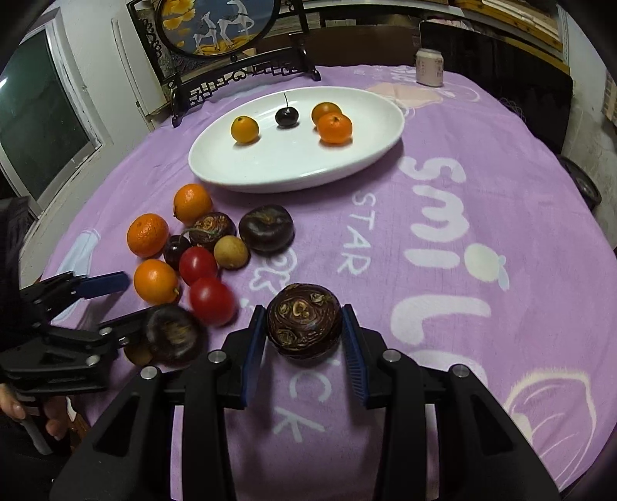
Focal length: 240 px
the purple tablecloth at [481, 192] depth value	0.172m
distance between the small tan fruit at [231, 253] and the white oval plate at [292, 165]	0.120m
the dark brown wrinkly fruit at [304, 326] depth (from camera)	0.104m
